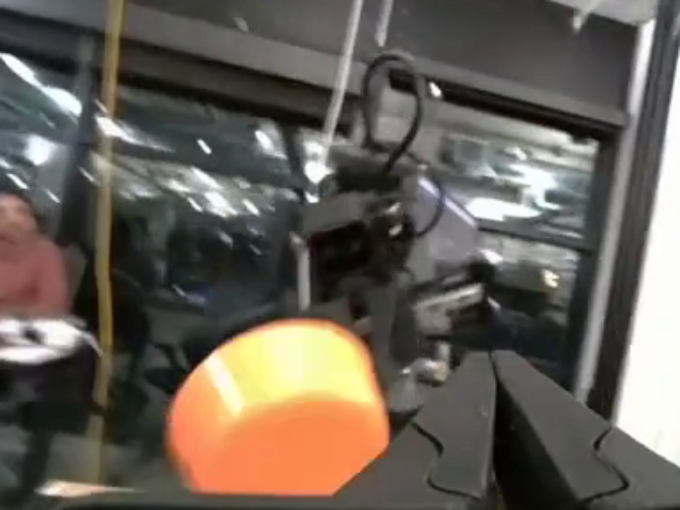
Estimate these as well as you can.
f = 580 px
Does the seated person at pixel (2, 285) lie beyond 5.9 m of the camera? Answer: no
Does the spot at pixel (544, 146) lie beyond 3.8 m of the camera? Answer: no
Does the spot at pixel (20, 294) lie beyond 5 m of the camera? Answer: no
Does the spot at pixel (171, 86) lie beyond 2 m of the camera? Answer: yes
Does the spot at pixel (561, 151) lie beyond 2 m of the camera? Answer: yes
